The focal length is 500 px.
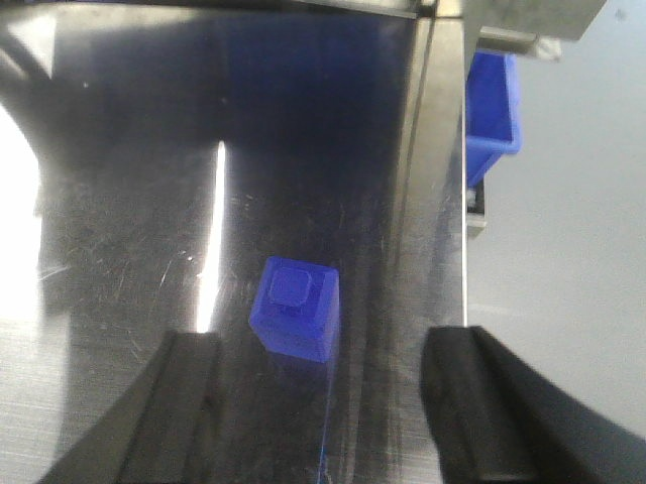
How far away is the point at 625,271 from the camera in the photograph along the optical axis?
1.226 meters

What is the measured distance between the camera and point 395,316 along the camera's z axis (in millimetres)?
352

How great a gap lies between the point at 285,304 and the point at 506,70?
0.941 metres

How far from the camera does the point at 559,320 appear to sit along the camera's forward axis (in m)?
1.172

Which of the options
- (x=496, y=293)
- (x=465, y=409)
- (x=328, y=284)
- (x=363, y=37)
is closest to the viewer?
(x=465, y=409)

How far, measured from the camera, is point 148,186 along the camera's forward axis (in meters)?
0.409

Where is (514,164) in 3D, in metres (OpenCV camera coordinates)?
(0.505, -0.159, 1.335)

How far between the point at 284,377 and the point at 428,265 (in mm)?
130

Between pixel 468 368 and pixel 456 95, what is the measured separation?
38.3 cm

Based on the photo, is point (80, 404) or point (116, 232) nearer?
point (80, 404)

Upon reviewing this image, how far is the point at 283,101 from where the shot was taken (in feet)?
1.468

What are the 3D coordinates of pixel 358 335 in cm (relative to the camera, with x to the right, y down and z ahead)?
(2.5, 7.6, 34.7)

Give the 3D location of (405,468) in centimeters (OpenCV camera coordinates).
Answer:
(5.0, 14.8, 30.8)

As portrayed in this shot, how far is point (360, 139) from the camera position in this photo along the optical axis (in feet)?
1.391

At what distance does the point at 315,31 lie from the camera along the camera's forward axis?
1.597ft

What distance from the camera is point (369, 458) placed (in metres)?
0.311

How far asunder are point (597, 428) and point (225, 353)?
297 millimetres

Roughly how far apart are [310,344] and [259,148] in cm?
19.3

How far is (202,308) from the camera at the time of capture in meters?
0.360

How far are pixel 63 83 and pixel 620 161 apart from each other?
133.0cm

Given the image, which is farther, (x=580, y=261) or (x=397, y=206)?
(x=580, y=261)

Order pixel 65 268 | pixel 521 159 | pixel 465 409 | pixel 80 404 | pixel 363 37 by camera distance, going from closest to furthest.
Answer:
1. pixel 465 409
2. pixel 80 404
3. pixel 65 268
4. pixel 363 37
5. pixel 521 159
